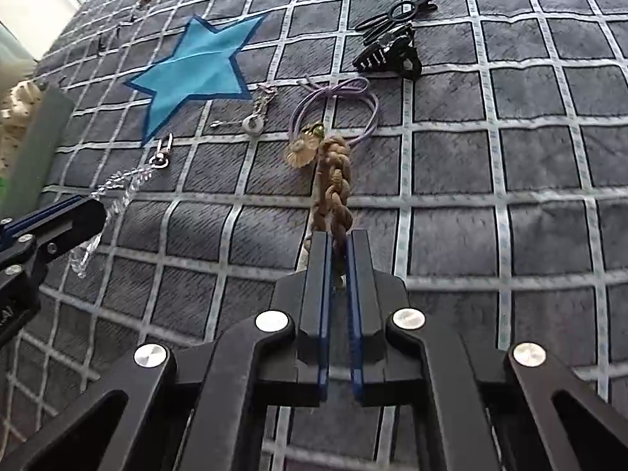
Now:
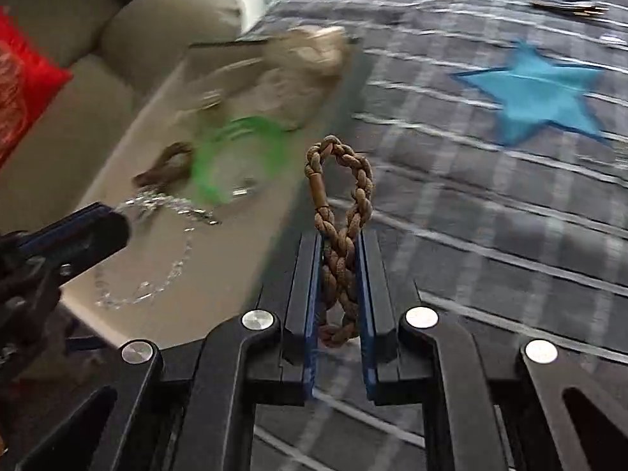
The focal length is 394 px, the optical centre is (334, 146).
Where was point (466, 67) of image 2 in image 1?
[139, 69]
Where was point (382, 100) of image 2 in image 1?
[75, 129]
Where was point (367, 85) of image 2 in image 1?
[70, 119]
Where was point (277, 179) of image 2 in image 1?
hidden
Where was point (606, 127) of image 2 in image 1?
[251, 78]
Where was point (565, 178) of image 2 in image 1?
[191, 154]
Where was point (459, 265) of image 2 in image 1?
[101, 269]
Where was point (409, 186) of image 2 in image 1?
hidden
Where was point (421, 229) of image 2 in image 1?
hidden
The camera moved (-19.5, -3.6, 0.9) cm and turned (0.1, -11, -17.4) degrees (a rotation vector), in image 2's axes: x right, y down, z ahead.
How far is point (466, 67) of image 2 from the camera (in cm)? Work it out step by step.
Same point in image 1: (139, 69)
Lens distortion: too large to triangulate
Depth ≈ 31.9 cm
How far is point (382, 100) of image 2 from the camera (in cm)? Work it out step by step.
Same point in image 1: (75, 129)
Lens distortion: too large to triangulate
Depth ≈ 31.8 cm
